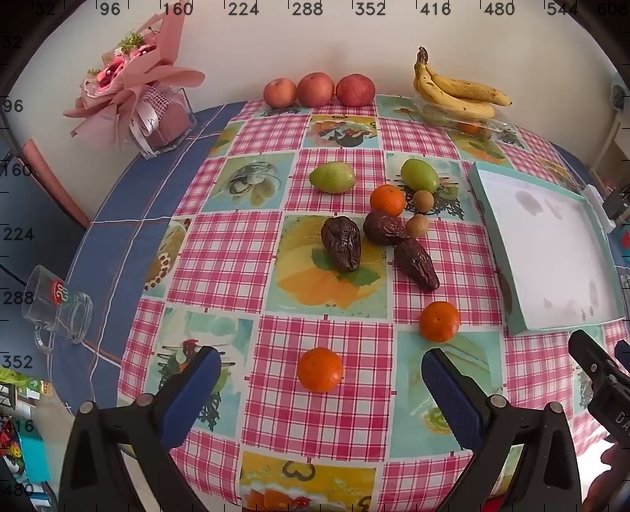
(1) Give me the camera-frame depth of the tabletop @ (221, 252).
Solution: 25.6 centimetres.
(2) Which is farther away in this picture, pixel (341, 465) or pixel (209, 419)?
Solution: Pixel (209, 419).
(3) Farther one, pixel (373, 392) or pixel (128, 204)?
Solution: Pixel (128, 204).
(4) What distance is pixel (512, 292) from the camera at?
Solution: 17.9 centimetres.
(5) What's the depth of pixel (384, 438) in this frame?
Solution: 16.0 centimetres.
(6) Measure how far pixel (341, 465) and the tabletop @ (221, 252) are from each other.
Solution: 24.4 centimetres.
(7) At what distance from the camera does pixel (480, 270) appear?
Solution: 21.9 centimetres.
